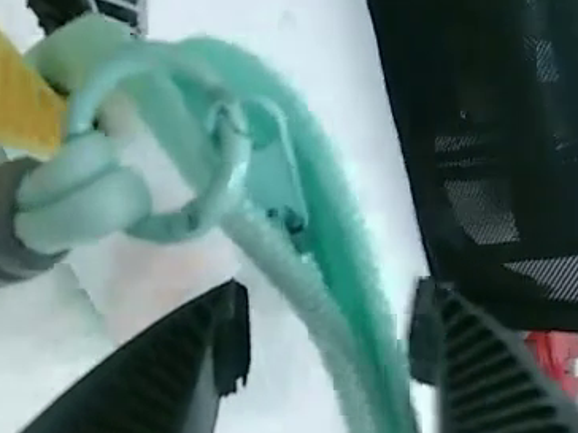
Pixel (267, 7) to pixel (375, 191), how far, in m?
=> Looks like 0.155 metres.
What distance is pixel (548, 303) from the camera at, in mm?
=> I'd say 657 millimetres.
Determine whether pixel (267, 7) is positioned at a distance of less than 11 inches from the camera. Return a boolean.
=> false
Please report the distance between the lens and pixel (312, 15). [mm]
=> Close to 486 millimetres.
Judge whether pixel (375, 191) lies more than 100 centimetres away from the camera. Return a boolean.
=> false
